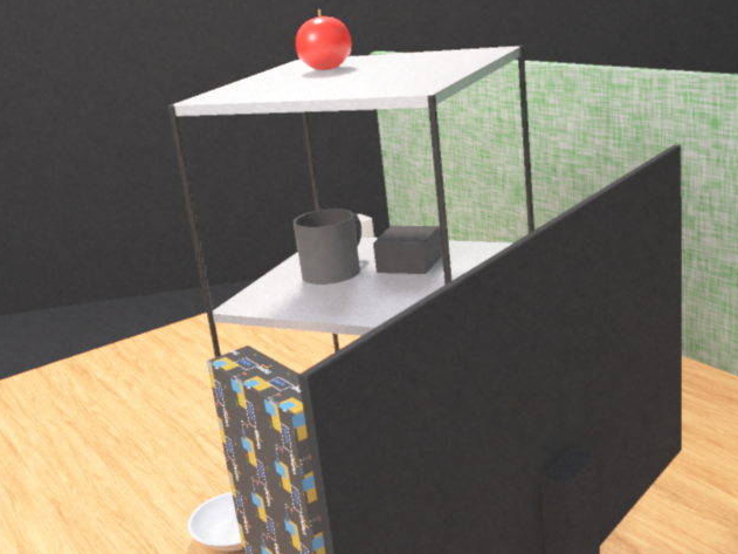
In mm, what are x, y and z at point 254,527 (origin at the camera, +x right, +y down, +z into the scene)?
(-135, 296, 1123)

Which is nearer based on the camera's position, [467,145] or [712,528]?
[712,528]

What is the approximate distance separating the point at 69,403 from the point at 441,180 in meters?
0.98

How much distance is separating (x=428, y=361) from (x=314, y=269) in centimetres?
64.8

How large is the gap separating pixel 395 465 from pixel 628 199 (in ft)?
1.27

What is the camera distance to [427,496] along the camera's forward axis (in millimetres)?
700

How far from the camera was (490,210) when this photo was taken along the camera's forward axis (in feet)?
6.42

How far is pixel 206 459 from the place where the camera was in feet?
4.86

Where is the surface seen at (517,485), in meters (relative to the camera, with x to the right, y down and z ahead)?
(0.125, 0.175, 0.807)

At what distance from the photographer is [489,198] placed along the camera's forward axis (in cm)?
195.0

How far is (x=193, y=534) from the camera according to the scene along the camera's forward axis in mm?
1241

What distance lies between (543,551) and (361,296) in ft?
1.57

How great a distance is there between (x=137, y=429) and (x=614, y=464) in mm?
903

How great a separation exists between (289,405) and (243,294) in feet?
1.24

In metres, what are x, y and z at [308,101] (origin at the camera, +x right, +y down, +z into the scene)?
(-0.069, -0.199, 1.081)

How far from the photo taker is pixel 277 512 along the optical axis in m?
1.05

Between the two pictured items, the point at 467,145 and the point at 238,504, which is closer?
the point at 238,504

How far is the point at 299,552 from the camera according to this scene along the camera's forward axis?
103.2 centimetres

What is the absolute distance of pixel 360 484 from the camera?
2.079ft

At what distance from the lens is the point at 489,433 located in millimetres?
759
